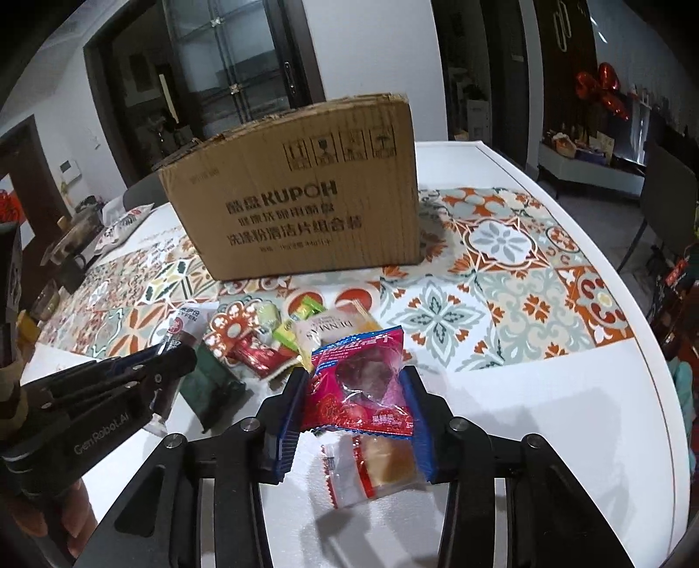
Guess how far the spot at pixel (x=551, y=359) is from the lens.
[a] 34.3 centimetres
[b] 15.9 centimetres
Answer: b
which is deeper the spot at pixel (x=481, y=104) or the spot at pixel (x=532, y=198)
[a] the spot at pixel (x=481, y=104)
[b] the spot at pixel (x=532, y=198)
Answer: a
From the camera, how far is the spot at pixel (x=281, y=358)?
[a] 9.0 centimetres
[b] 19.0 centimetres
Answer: b
